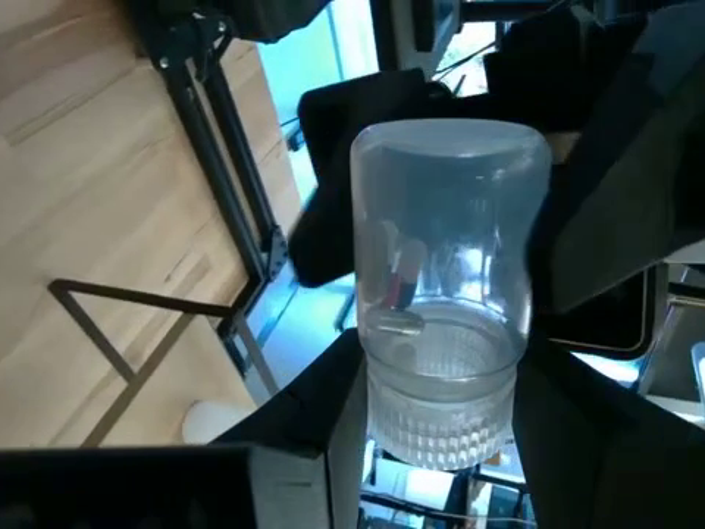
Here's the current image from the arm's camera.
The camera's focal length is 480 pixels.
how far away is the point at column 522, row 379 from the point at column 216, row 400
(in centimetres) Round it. Straight line: 34 centimeters.
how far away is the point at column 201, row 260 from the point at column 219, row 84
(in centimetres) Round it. Straight line: 20 centimeters.
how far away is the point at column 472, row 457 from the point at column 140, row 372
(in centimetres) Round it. Straight line: 27 centimeters.
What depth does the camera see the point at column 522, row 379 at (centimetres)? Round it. Somewhere near 9 centimeters.
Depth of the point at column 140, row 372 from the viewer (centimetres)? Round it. Around 32 centimeters.
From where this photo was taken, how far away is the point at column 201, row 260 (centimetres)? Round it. 58 centimeters.
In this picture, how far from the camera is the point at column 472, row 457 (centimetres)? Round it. About 10 centimeters from the camera.
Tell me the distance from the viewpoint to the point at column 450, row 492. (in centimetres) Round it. Approximately 336 centimeters.
